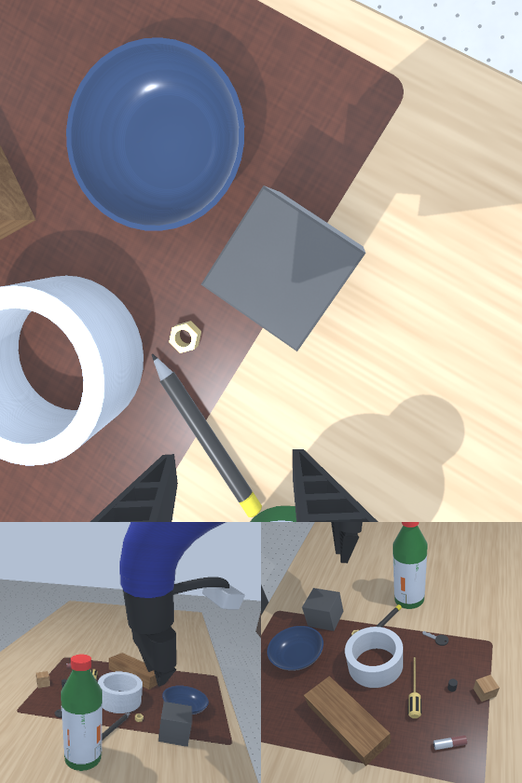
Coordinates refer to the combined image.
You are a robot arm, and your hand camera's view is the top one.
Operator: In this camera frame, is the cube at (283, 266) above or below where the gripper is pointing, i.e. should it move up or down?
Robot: Up
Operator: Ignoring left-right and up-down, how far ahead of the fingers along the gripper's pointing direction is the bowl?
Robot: 0.175 metres
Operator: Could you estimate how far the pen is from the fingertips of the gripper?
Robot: 0.148 metres
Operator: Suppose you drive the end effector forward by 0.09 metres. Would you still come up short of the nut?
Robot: Yes
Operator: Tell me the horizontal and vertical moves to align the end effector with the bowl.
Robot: 0.051 metres left / 0.082 metres up
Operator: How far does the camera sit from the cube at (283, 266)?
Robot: 0.222 metres
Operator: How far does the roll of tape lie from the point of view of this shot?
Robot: 0.252 metres
